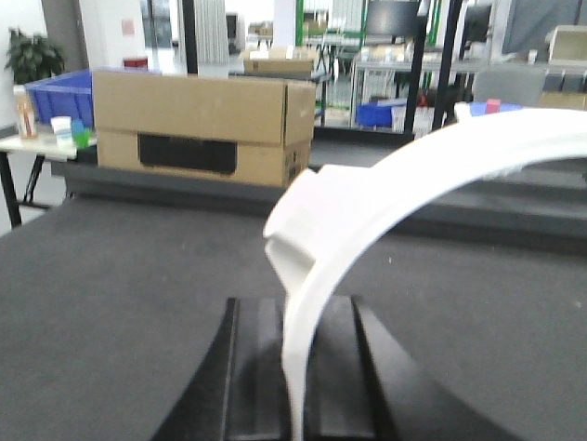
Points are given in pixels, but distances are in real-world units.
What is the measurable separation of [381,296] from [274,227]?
707mm

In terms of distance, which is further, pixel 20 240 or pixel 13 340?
pixel 20 240

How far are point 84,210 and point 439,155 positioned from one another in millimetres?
1117

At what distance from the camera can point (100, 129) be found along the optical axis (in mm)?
1099

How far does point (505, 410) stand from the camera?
1.844 feet

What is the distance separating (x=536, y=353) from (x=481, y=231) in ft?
1.108

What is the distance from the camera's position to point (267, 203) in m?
1.040

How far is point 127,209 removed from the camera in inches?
42.89

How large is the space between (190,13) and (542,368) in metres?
1.950

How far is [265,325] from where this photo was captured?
3.77 inches

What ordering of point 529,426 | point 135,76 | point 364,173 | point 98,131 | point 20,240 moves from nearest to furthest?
point 364,173 < point 529,426 < point 20,240 < point 135,76 < point 98,131

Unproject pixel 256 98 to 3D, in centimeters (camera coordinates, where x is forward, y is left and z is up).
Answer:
(98.5, 7.9, 26.4)

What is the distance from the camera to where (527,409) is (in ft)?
1.845

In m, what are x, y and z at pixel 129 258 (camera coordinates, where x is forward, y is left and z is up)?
(0.879, 0.311, -0.071)

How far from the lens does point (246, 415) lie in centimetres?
7.3

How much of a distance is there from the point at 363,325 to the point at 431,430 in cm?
3.2

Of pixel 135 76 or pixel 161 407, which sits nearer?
pixel 161 407

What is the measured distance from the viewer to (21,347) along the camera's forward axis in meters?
0.649

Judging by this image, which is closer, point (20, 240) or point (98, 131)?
point (20, 240)

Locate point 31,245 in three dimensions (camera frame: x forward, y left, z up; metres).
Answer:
(0.927, 0.524, -0.049)

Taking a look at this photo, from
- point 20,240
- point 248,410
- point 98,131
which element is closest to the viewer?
point 248,410

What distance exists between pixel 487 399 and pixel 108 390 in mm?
468

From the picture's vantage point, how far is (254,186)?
1.025 metres
